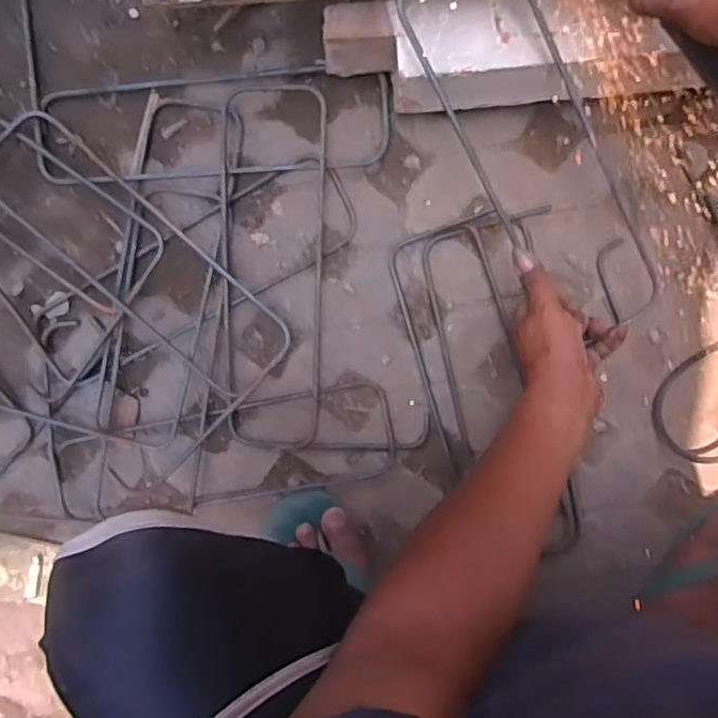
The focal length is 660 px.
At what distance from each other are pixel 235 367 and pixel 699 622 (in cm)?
52.7

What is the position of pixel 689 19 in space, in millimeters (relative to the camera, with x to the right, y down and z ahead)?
(209, -216, 438)

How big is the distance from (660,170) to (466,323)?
217 mm

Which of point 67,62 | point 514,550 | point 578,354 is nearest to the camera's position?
point 514,550

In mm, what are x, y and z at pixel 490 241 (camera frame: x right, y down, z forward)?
(129, -117, 668)

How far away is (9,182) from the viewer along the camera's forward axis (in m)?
0.651

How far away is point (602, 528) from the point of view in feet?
2.278

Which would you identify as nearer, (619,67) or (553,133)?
(619,67)

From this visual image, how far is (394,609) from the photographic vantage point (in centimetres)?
37.4

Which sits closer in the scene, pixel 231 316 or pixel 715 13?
pixel 715 13

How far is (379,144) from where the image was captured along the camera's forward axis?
0.661 m

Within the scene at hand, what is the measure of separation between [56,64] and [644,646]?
70.0 cm

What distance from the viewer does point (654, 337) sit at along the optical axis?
681 mm

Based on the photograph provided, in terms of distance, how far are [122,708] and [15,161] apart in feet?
1.806

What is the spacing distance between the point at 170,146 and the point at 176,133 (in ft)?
0.045

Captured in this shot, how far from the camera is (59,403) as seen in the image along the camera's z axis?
66.8 cm

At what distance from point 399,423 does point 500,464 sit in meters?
0.242

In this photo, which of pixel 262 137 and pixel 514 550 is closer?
pixel 514 550

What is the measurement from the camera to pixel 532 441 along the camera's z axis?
481mm

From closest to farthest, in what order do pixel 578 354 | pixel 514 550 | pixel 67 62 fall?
pixel 514 550, pixel 578 354, pixel 67 62

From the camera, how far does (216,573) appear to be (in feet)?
1.175

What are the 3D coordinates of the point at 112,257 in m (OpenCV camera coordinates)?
(-0.253, -0.104, 0.660)

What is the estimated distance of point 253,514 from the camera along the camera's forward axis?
0.694 meters
